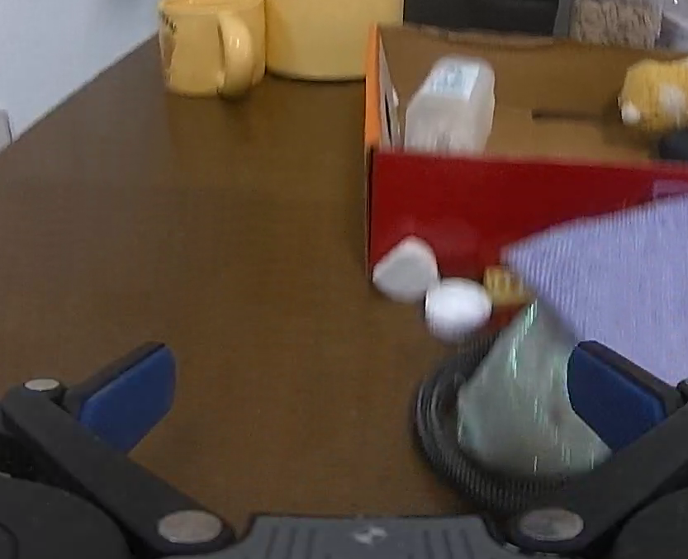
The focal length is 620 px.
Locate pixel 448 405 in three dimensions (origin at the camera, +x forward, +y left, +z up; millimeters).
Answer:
(228, -39, -48)

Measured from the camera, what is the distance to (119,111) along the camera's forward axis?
0.479 meters

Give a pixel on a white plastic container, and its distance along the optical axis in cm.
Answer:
(452, 106), 33.2 cm

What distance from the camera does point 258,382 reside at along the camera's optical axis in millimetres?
251

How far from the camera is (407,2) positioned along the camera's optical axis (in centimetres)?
61.5

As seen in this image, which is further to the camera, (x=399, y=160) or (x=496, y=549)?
(x=399, y=160)

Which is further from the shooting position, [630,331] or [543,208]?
[543,208]

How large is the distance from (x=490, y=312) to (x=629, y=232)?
0.076 metres

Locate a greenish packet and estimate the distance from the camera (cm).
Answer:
(522, 404), 18.2 cm

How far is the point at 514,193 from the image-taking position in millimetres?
265

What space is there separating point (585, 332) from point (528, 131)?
30.9 cm

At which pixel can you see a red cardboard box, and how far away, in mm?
(543,206), 269 mm

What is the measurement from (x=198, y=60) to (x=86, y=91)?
12.4 centimetres

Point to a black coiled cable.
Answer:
(443, 437)

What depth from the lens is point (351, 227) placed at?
1.120 ft

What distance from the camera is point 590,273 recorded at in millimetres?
194

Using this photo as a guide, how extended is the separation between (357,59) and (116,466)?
0.501 meters

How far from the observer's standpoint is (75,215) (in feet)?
1.147

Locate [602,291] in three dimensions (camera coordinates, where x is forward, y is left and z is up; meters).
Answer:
(0.190, -0.084, -0.006)

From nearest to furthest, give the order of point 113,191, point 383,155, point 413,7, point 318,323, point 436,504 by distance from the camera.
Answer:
1. point 436,504
2. point 383,155
3. point 318,323
4. point 113,191
5. point 413,7

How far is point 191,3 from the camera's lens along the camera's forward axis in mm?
496
